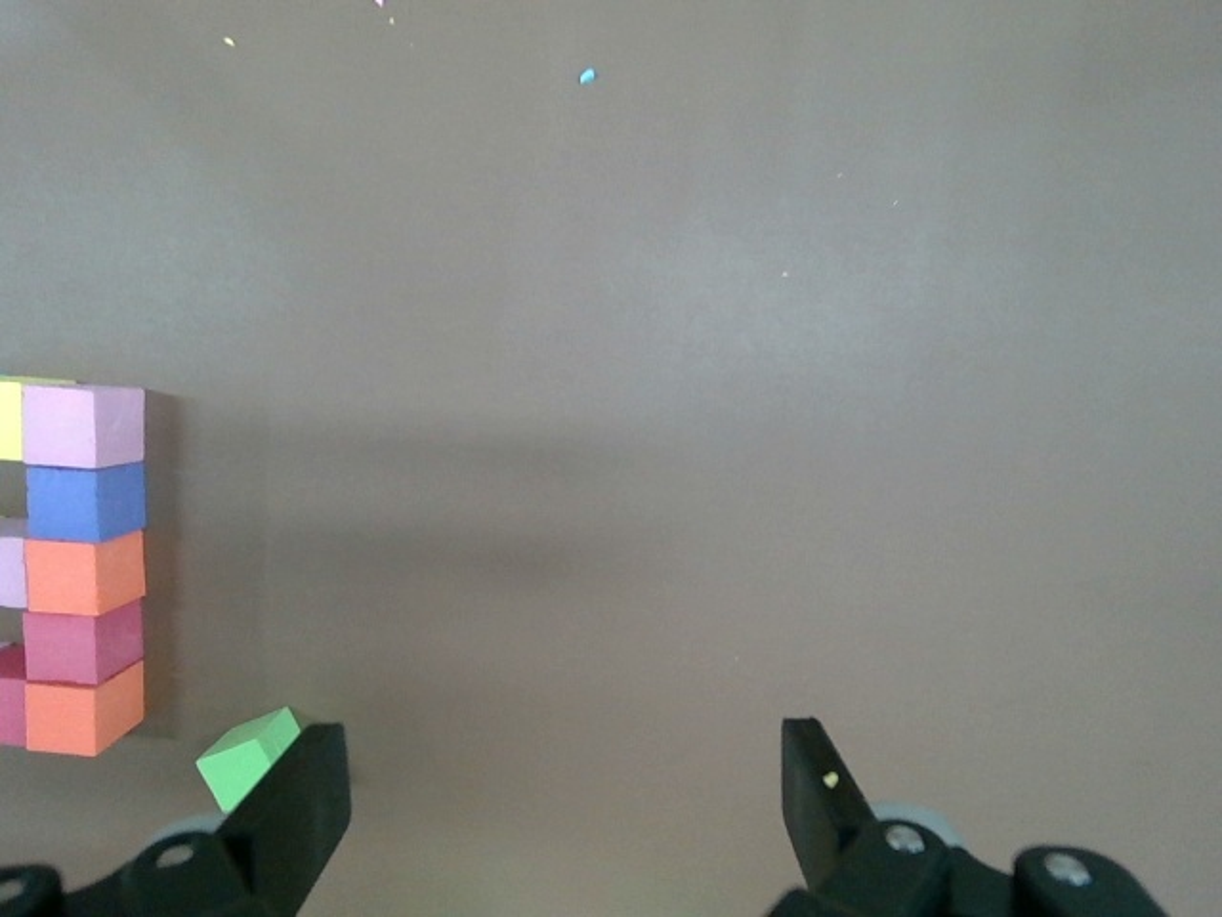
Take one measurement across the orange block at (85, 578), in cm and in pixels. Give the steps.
Physical size: about 5.9 cm
Edge pixels: (83, 543), (88, 614)
Size in pixels = sqrt((88 - 83)^2 + (614 - 543)^2) = 71 px
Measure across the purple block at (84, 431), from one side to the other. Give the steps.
Physical size: about 6.4 cm
Edge pixels: (84, 386), (84, 467)
Size in pixels = 467 - 386 = 81 px
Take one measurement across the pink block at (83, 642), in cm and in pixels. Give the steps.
Physical size: about 6.0 cm
Edge pixels: (80, 615), (89, 685)
Size in pixels = sqrt((89 - 80)^2 + (685 - 615)^2) = 71 px
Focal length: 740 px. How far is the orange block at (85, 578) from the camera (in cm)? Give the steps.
Distance = focal length * physical size / size in pixels = 740 * 5.9 / 71 = 61.5 cm
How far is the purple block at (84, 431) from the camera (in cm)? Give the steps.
Distance = focal length * physical size / size in pixels = 740 * 6.4 / 81 = 58.5 cm
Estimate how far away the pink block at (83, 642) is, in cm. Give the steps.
Distance = focal length * physical size / size in pixels = 740 * 6.0 / 71 = 62.5 cm
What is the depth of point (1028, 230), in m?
0.582
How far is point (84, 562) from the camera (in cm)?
58.8
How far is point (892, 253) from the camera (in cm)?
58.9
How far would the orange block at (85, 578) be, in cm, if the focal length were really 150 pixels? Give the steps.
Distance = focal length * physical size / size in pixels = 150 * 5.9 / 71 = 12.5 cm
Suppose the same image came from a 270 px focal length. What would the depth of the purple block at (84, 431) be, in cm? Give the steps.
Distance = focal length * physical size / size in pixels = 270 * 6.4 / 81 = 21.3 cm
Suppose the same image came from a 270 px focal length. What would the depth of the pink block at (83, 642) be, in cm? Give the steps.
Distance = focal length * physical size / size in pixels = 270 * 6.0 / 71 = 22.8 cm
